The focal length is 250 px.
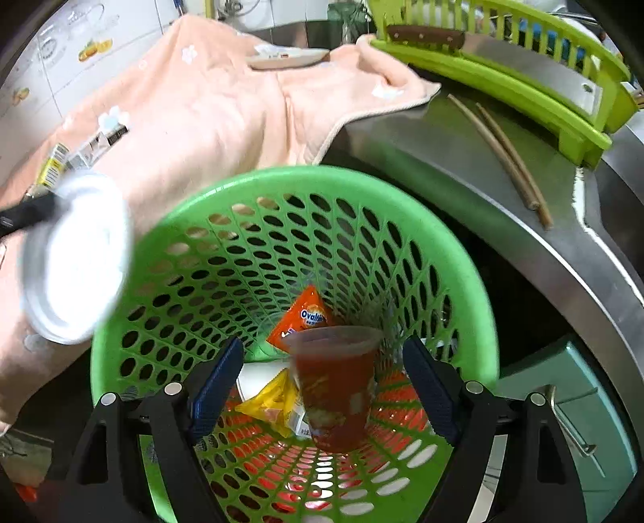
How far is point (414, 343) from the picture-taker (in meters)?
0.099

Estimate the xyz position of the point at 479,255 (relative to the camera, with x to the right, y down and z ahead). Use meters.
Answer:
(0.113, -0.013, 0.150)

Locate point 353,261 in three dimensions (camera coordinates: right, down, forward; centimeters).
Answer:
(3.2, -1.1, 24.1)

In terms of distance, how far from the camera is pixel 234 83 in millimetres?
292

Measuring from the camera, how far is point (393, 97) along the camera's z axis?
20.0 centimetres

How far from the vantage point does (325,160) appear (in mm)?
224

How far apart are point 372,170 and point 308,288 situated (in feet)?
0.506

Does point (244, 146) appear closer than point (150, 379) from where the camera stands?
No

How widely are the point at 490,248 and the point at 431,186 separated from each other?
0.201ft

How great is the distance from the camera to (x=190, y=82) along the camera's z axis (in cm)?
35.5

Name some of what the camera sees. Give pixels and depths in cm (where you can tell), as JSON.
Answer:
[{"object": "clear plastic cup", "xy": [338, 386]}, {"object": "basket", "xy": [306, 181], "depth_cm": 19.1}, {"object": "orange Ovaltine packet", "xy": [306, 318], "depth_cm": 27.4}, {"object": "yellow wrapper", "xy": [274, 398]}]

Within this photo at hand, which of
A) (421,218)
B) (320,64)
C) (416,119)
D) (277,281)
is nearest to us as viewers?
(421,218)

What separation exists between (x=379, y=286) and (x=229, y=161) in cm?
18.4

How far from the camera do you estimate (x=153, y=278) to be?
0.583 ft

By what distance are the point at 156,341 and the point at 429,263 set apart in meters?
0.229

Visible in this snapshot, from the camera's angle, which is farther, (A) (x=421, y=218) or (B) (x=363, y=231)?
(B) (x=363, y=231)

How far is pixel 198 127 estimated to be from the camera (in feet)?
0.660

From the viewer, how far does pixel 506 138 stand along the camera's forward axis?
15.8 cm
